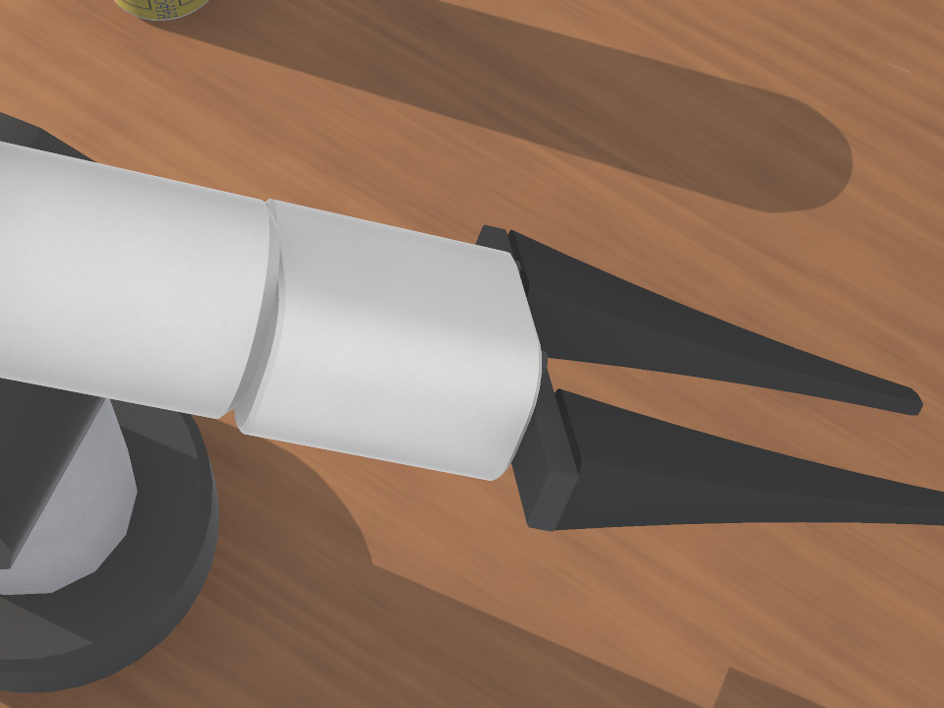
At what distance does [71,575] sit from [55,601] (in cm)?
1.2

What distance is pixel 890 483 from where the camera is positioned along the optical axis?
45.5 cm

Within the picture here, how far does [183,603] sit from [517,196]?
231 millimetres

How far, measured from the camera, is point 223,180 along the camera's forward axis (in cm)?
93.0

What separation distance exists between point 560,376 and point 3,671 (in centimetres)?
25.4

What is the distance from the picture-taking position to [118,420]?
0.844 metres

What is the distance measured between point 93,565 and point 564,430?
0.430 meters

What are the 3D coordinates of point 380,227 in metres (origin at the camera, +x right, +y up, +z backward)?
(-0.019, 0.026, -0.442)

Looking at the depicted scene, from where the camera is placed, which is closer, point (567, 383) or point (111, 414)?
point (111, 414)

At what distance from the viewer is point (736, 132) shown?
942 millimetres

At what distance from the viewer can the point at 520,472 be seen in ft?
1.386

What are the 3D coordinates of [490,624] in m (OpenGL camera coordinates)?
(0.007, -0.107, -0.847)

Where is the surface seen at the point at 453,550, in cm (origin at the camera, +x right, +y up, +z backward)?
(-0.7, -7.8, -86.0)

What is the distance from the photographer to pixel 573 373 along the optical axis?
89.3 centimetres

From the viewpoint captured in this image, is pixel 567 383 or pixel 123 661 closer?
pixel 123 661

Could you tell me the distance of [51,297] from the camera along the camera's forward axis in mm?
397

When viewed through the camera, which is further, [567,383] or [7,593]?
[567,383]

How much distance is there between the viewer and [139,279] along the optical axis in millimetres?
401

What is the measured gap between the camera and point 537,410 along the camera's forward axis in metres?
0.422

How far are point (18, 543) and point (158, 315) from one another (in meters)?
0.296

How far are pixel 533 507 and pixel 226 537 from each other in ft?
1.525
